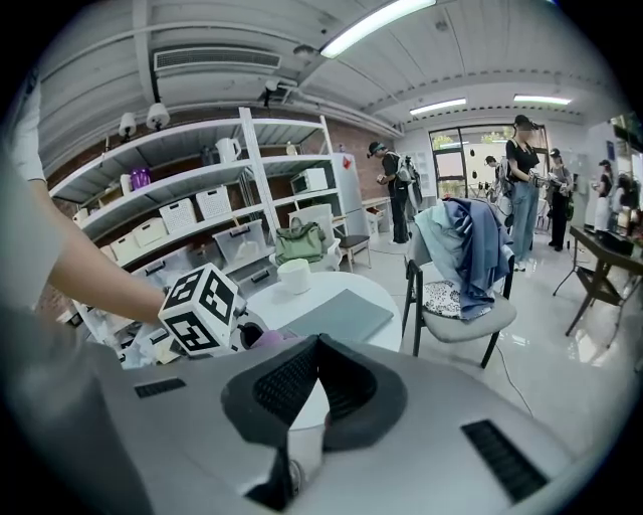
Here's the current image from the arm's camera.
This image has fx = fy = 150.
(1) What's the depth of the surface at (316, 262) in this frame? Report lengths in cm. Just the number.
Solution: 127.8
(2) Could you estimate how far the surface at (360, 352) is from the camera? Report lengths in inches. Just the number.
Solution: 3.2
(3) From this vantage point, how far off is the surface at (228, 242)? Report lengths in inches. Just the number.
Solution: 44.4
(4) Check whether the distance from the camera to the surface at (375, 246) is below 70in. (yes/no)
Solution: no
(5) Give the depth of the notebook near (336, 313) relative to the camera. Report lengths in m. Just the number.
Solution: 0.336
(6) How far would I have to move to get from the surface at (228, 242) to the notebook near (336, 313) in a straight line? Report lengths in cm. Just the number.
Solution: 115.1
